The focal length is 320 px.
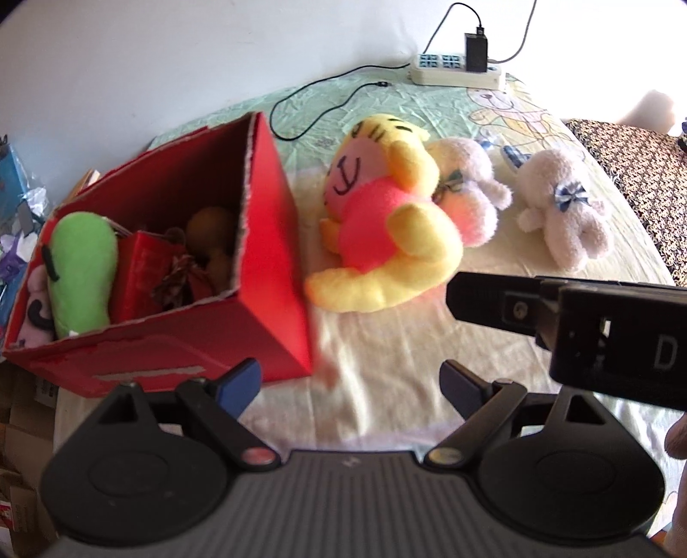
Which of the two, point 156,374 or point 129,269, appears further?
point 129,269

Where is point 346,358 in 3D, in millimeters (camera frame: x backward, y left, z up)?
(-251, 6, -58)

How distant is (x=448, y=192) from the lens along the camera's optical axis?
0.262 metres

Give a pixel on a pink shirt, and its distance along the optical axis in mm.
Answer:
(387, 223), 193 mm

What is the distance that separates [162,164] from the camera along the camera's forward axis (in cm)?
25.6

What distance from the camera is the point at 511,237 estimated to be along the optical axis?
28.7cm

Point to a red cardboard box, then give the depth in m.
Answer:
[262, 275], 0.178 m

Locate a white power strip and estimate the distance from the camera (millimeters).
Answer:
[455, 71], 431 millimeters

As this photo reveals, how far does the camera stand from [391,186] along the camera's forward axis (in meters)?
0.231

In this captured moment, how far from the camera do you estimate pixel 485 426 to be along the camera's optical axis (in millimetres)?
69

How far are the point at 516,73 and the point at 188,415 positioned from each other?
0.800 metres

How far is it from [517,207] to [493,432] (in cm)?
30.0

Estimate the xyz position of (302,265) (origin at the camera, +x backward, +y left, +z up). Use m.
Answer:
(-0.303, 0.049, 0.019)

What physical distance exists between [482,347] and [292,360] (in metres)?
0.147

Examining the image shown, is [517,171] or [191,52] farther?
[191,52]

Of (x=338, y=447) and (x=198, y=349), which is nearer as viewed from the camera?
(x=198, y=349)

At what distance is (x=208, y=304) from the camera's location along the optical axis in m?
0.142

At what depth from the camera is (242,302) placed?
144 millimetres

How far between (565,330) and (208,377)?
0.234 m

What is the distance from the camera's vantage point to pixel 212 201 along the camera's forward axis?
303 mm

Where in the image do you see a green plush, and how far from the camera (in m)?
(82, 271), 0.197 m
